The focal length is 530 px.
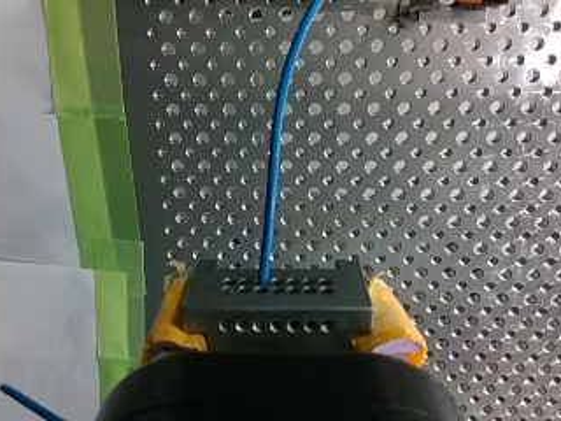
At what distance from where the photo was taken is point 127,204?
396 millimetres

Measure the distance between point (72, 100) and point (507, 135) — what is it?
303 millimetres

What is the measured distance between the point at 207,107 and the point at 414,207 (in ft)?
0.537

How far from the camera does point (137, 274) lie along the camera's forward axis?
41.3cm

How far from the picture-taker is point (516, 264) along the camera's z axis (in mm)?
391

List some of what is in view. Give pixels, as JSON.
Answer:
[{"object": "connector", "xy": [277, 299]}]

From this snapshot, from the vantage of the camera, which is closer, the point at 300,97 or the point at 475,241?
the point at 300,97

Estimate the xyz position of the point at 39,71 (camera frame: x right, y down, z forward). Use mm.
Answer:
(-169, -98, 371)

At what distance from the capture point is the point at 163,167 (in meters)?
0.386

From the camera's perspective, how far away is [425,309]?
1.337 ft

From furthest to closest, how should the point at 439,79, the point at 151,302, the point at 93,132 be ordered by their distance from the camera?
the point at 151,302 → the point at 93,132 → the point at 439,79

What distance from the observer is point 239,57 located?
0.359 metres

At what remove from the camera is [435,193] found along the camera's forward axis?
1.244ft

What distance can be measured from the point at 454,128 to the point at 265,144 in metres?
0.130

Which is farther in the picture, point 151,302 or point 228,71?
point 151,302

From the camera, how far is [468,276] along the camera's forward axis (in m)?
0.397

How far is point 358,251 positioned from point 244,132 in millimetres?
122

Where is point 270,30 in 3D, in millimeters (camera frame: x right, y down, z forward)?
(-6, -119, 353)
